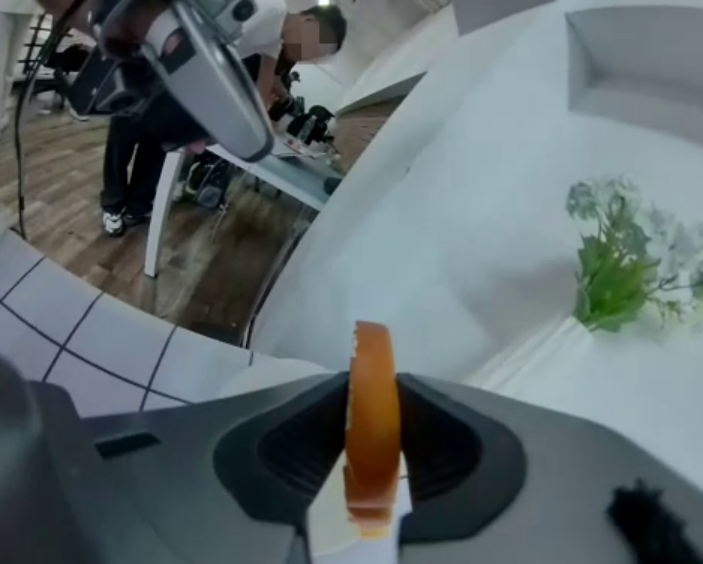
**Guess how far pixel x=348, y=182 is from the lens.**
about 66 cm

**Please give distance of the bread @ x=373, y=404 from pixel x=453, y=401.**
about 4 cm

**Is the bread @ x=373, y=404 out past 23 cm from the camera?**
no

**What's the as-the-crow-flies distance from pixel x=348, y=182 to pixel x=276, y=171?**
about 29 cm

